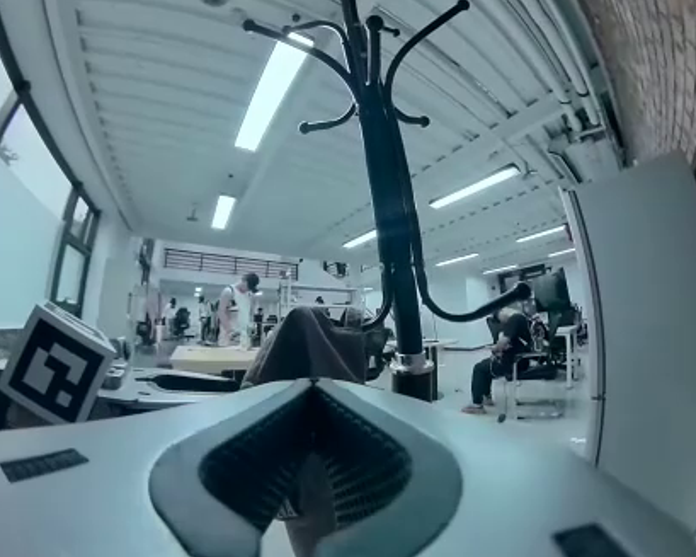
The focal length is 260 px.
Is it the surface at <216, 367> or the stand located at <383, 183> that's closer to the camera?
the stand located at <383, 183>
Is it the surface at <363, 179> or the surface at <528, 399> that's closer to the camera?
the surface at <528, 399>
Is it the surface at <150, 111> or the surface at <302, 242> that's closer to the camera?
the surface at <150, 111>
